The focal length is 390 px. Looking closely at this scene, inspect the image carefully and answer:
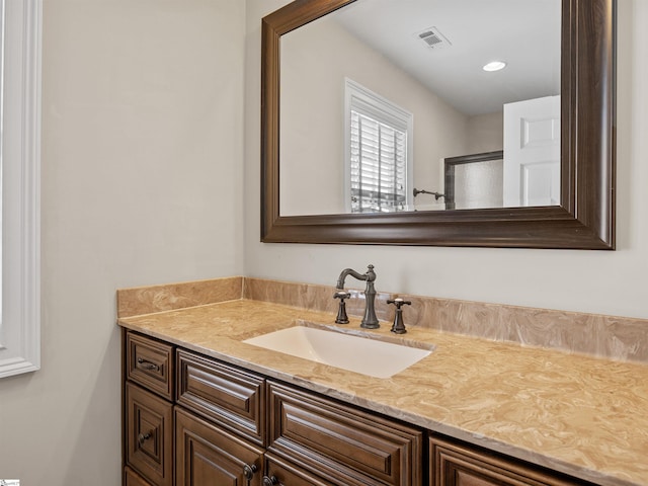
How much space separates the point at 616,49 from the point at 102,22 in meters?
1.61

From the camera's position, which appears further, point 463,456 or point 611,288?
point 611,288

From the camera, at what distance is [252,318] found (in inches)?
58.0

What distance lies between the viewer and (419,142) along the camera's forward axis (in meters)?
1.30

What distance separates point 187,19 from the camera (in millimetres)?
1659

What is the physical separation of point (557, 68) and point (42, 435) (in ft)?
6.22

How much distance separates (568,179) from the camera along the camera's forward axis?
102cm

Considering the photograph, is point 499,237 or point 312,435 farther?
point 499,237

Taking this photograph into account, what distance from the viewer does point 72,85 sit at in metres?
1.34

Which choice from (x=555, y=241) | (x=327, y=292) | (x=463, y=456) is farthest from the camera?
(x=327, y=292)

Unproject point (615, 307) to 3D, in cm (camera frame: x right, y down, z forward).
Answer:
(73, 16, 98)

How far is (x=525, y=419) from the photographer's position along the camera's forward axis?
66 centimetres

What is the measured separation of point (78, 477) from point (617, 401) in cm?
162

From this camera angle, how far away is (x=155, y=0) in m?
1.55

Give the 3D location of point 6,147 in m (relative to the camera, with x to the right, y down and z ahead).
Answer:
(-0.96, -0.29, 1.19)

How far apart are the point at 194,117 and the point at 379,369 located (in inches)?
49.7

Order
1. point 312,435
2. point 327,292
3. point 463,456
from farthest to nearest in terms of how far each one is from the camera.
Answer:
point 327,292 > point 312,435 > point 463,456

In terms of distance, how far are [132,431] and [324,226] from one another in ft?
3.38

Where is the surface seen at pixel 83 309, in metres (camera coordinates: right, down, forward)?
(-0.84, 0.23, 1.37)

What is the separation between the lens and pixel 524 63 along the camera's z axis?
3.58 feet

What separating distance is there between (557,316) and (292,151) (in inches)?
45.7

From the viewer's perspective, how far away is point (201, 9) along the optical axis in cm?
171

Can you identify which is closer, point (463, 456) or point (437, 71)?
point (463, 456)
